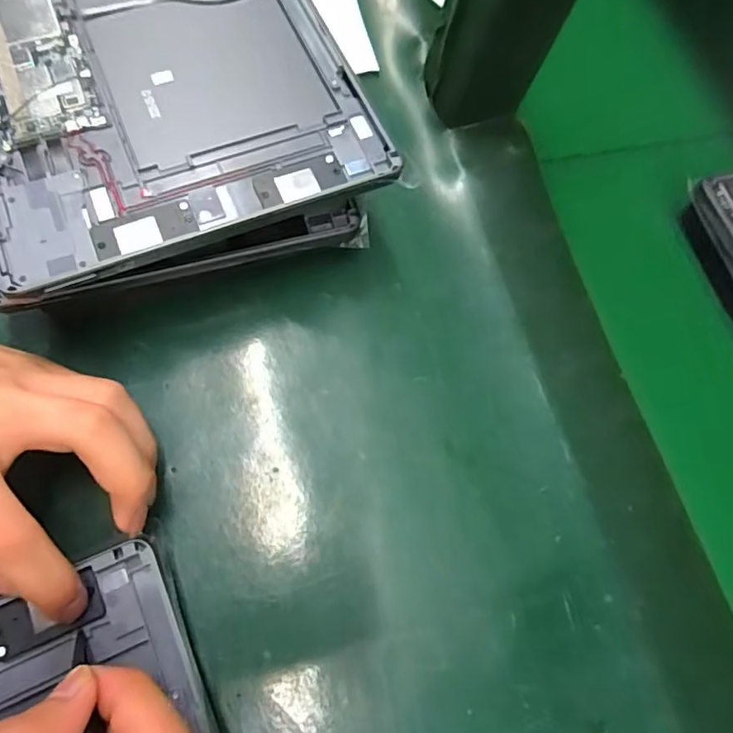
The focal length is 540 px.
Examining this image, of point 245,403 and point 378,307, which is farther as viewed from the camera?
point 378,307

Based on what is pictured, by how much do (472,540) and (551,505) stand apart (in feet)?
0.13

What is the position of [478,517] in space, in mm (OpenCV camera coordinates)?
(47, 66, 240)

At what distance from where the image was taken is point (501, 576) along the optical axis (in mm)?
233

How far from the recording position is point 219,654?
0.678 ft

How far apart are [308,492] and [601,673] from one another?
0.14m

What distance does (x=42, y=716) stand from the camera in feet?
0.47

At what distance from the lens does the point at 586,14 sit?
439mm

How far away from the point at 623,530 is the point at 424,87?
10.04 inches

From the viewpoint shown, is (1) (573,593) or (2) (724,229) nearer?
(1) (573,593)

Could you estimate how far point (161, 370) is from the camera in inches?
9.62

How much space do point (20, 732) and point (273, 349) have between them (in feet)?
0.55

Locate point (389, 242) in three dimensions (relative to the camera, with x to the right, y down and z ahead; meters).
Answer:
(0.010, -0.065, 0.285)

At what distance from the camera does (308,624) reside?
0.22 m

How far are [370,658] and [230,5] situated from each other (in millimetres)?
303

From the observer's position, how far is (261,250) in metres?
0.24

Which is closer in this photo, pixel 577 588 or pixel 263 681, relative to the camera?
pixel 263 681

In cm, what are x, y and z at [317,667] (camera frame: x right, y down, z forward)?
(-2.1, 11.8, 21.0)

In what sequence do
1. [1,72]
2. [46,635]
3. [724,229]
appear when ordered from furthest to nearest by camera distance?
[724,229] > [1,72] > [46,635]

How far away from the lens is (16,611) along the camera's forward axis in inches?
7.39

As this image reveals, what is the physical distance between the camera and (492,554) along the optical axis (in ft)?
0.77

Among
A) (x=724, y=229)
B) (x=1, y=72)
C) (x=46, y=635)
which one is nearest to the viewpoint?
(x=46, y=635)

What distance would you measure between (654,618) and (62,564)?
0.23 metres
